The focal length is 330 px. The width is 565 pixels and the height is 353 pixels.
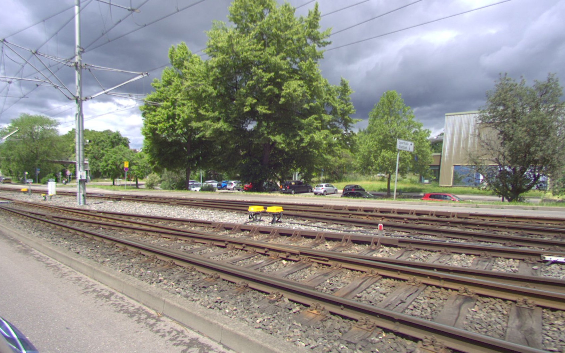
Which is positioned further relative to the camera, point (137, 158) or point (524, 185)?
point (137, 158)

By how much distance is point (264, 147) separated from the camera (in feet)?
92.3

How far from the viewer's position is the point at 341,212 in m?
10.7

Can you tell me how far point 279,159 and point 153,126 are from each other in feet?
38.6

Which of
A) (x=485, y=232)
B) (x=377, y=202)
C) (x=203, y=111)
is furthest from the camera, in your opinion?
(x=203, y=111)

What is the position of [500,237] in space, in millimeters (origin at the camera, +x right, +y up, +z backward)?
(4214, -1151, -6485)

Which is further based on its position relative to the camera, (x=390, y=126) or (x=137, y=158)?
(x=137, y=158)

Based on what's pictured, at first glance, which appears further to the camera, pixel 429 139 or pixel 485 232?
pixel 429 139

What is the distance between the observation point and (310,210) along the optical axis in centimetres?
1144

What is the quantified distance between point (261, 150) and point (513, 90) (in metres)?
18.3

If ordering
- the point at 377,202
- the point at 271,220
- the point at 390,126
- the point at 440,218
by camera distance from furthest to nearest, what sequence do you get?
the point at 390,126, the point at 377,202, the point at 271,220, the point at 440,218

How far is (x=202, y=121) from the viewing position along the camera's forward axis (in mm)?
24721

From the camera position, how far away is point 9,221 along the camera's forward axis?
11.3 metres

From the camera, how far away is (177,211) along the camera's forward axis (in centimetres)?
1369

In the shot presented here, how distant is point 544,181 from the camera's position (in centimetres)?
1861

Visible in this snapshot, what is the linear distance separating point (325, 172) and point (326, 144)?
13.1 ft

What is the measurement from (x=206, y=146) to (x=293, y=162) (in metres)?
11.7

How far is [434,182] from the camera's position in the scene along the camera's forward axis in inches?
1826

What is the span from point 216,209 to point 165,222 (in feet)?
10.7

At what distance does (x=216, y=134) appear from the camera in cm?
2219

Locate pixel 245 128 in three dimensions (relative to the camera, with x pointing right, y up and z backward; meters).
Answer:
(-2.65, 3.31, -23.73)

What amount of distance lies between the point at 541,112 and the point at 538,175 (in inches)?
146

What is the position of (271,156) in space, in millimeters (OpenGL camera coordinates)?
(-883, 1524, -26583)
